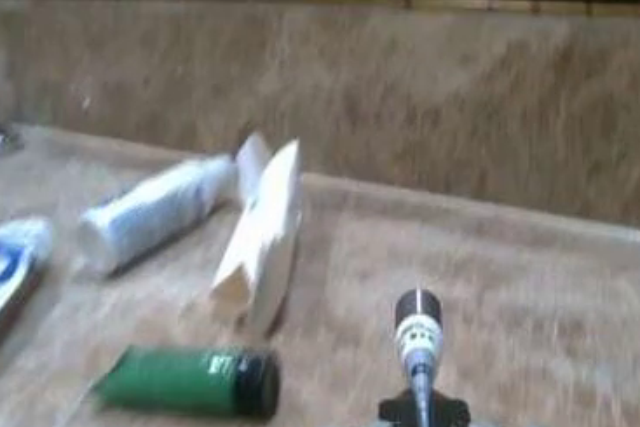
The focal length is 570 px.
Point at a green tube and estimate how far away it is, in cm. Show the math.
Location: (187, 380)
Edge pixels: (104, 377), (280, 384)
Size in the image = √((280 - 104)² + (384 - 377)²) = 176 px
True size ≈ 9.8 cm
Distance = focal length · true size / size in the image = 570 · 9.8 / 176 = 31.7 cm
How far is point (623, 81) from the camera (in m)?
0.421
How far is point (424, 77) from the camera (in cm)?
48.8
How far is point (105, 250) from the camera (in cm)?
40.8
